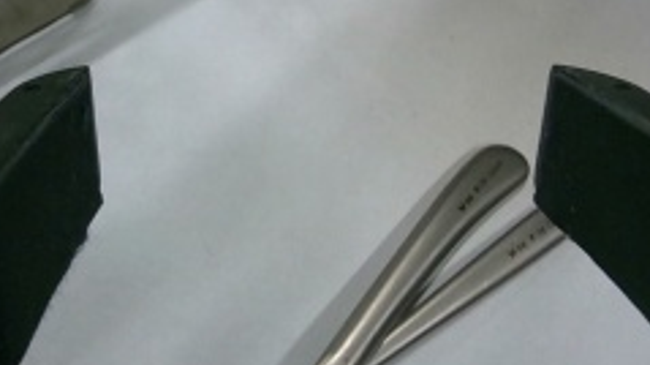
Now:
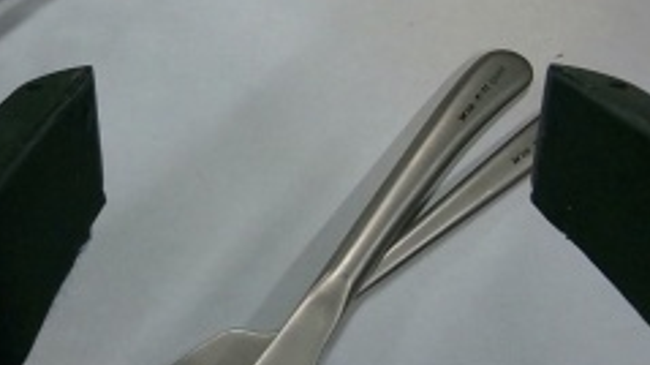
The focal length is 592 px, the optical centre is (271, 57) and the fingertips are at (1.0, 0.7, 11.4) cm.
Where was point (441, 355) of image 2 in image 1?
out of view
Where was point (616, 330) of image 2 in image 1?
out of view
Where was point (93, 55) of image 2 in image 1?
[112, 126]
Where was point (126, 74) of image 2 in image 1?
[143, 146]
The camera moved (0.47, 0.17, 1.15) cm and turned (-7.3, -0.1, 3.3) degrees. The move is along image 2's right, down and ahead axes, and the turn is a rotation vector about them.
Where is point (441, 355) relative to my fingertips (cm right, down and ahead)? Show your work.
In image 1: out of view, so can't triangulate
Depth ≈ 16.6 cm
Right of the camera = (x - centre x) · depth / focal length = (441 - 271) · 16.6 / 592 = 4.8 cm
Down from the camera = (y - centre y) · depth / focal length = (355 - 57) · 16.6 / 592 = 8.4 cm
Offset = (right, down, depth) - fingertips = (4.8, 8.4, 16.6) - (1.0, 0.7, 11.4) = (3.8, 7.7, 5.2) cm
Between the fingers? no
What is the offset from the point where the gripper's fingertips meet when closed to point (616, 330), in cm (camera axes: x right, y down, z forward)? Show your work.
In image 1: out of view, so can't triangulate
Depth ≈ 17.4 cm
Right of the camera = (x - centre x) · depth / focal length = (616 - 271) · 17.4 / 592 = 10.1 cm
Down from the camera = (y - centre y) · depth / focal length = (330 - 57) · 17.4 / 592 = 8.0 cm
Offset = (right, down, depth) - fingertips = (10.1, 8.0, 17.4) - (1.0, 0.7, 11.4) = (9.1, 7.3, 6.0) cm
Between the fingers? no
